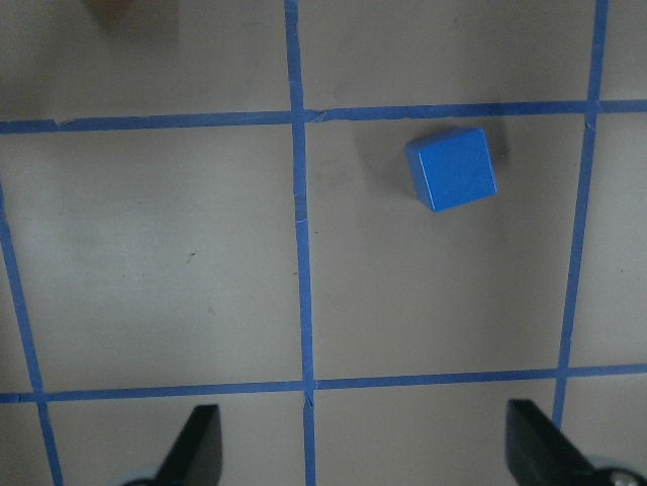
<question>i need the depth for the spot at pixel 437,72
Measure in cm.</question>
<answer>36.8 centimeters</answer>
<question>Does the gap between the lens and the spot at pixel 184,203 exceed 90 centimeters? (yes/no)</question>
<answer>No</answer>
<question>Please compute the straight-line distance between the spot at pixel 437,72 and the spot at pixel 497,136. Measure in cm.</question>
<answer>7.2 centimeters</answer>
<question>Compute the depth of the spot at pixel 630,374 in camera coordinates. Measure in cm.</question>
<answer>44.4 centimeters</answer>
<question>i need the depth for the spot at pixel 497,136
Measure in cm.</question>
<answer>38.2 centimeters</answer>
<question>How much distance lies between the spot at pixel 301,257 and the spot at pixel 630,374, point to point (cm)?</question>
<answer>33.2 centimeters</answer>
